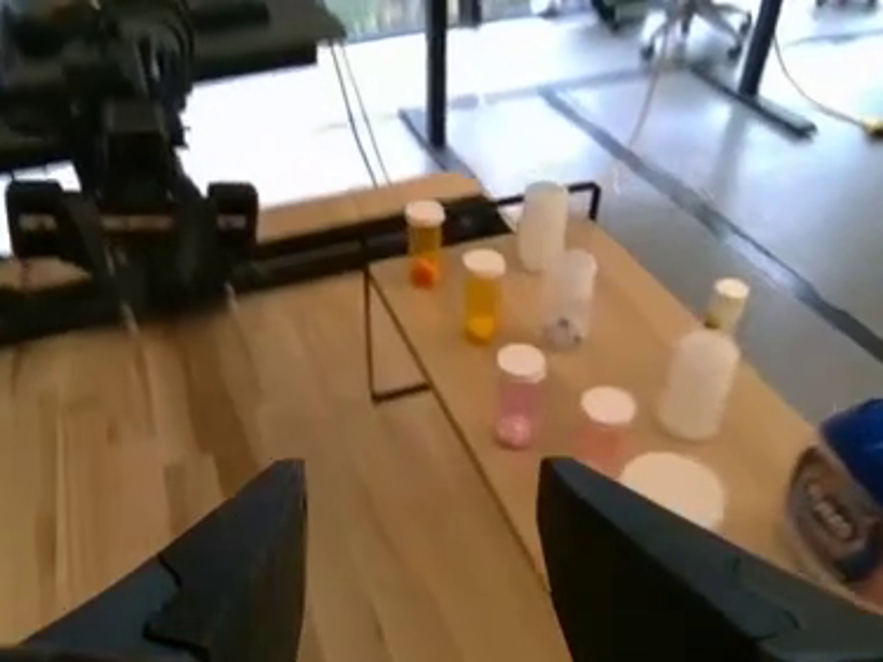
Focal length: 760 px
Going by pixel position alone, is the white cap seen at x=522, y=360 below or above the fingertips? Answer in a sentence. In the image, the white cap seen at x=522, y=360 is above the fingertips.
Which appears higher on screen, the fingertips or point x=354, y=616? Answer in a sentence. In the image, the fingertips appear higher than point x=354, y=616.
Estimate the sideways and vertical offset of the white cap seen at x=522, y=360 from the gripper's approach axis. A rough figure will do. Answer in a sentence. It's 8 cm to the right and 10 cm down in the gripper's frame.
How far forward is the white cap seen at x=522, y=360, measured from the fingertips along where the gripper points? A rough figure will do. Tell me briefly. 31 cm from the fingertips.
